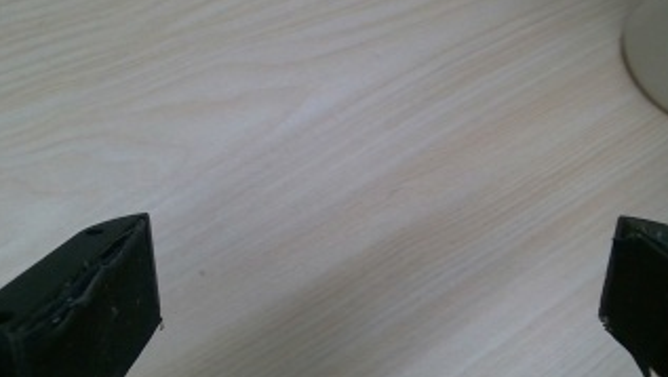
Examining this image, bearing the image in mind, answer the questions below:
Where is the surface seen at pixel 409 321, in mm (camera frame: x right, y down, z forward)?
(29, 51, 174)

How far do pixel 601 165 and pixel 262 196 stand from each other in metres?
0.160

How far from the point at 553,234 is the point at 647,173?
65 millimetres

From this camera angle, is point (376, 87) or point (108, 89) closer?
point (108, 89)

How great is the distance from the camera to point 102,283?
70 millimetres

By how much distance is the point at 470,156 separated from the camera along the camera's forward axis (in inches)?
8.14

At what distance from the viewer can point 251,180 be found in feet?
0.613

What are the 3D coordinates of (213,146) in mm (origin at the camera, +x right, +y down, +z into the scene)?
(-49, -17, 190)

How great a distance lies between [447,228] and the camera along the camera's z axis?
0.191 meters

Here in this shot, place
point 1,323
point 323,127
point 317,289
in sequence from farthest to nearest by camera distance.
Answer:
point 323,127 > point 317,289 > point 1,323

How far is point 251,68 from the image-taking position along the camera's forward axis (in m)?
0.207

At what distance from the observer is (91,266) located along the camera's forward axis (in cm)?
7.0

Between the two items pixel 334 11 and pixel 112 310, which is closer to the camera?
pixel 112 310

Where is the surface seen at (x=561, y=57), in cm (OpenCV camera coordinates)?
(11.8, -6.8, 23.8)

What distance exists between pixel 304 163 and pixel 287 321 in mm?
65

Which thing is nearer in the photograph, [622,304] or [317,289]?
[622,304]

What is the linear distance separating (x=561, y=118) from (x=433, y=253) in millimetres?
100

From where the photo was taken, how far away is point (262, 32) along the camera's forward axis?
0.706 ft

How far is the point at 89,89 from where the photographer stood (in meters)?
0.191

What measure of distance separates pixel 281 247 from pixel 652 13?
0.704 feet

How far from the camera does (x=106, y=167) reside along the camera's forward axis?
0.180 m

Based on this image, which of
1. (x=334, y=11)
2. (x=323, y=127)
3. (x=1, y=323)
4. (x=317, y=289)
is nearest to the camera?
(x=1, y=323)

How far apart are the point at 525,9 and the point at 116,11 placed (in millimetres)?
204
